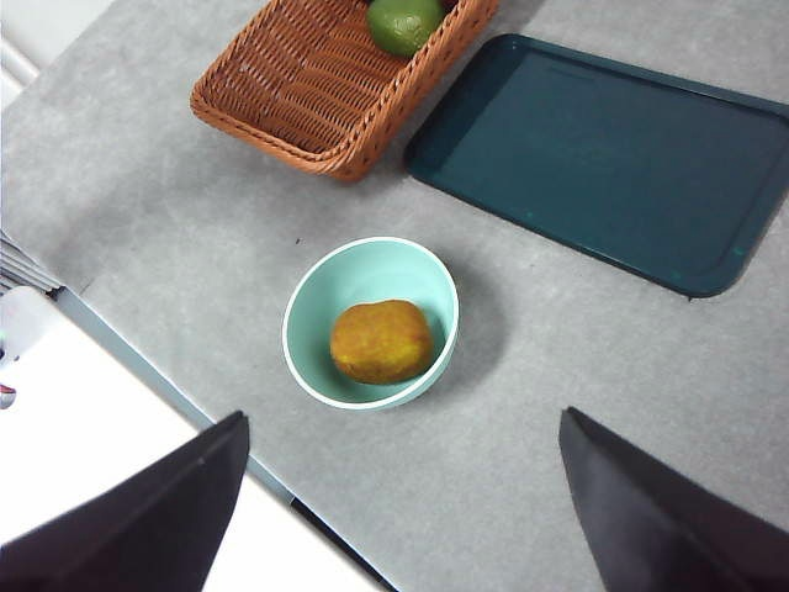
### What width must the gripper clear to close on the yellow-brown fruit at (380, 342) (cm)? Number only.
7

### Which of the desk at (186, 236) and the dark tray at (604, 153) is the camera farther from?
desk

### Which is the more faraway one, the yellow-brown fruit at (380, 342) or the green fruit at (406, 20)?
green fruit

